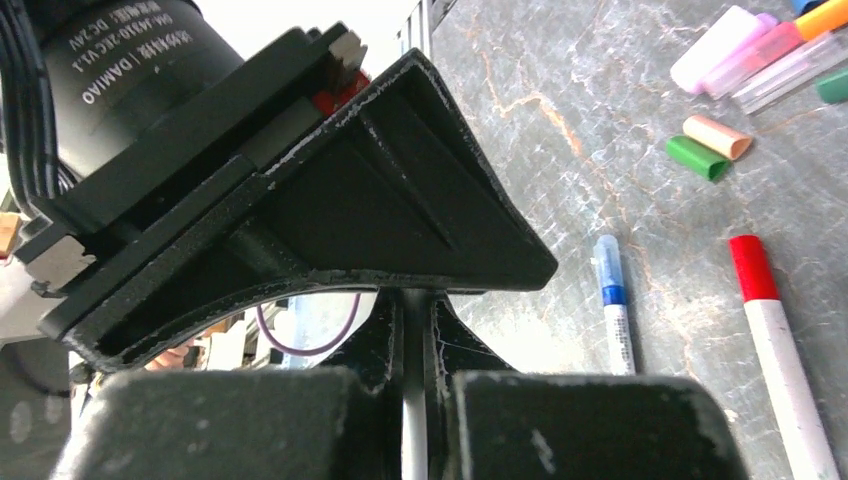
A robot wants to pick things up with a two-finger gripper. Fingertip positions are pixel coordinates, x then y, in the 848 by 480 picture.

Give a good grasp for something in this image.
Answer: [[669, 127], [748, 177]]

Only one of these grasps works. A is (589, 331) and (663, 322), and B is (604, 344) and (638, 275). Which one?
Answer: A

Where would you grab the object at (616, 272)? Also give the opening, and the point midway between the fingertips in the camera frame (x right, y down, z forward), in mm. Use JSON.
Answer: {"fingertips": [[593, 303], [645, 289]], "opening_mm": 34, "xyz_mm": [113, 32, 249]}

